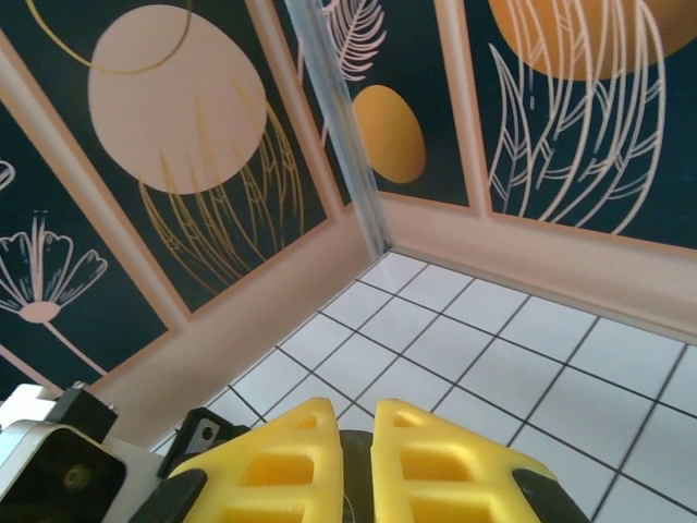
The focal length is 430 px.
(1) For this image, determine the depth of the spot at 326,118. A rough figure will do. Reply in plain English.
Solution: That's 777 millimetres.
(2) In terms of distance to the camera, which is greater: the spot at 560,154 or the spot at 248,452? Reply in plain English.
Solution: I'd go with the spot at 560,154.
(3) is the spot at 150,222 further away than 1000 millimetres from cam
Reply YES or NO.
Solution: NO
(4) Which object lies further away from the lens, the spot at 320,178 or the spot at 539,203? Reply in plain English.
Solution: It would be the spot at 320,178.
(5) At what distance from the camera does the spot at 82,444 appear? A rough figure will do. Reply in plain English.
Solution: Estimated at 151 millimetres.
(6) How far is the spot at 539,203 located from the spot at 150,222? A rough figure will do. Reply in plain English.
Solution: 562 millimetres or so.
